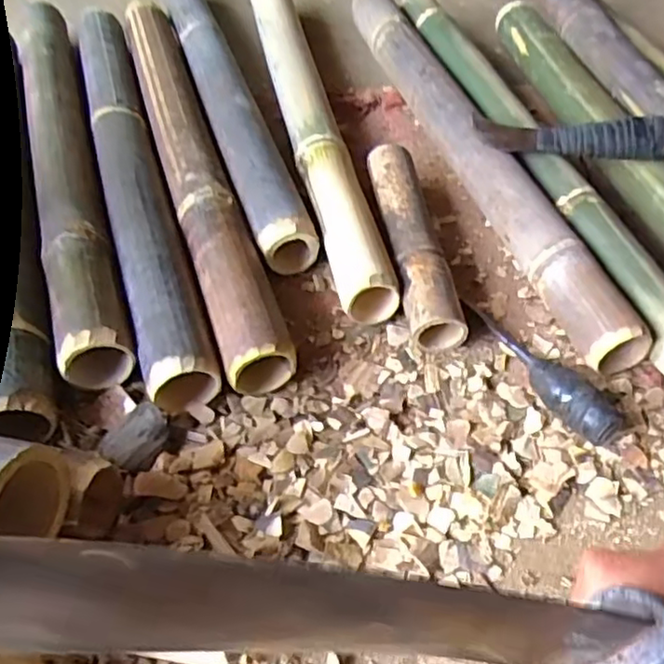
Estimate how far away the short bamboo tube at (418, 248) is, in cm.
65.9
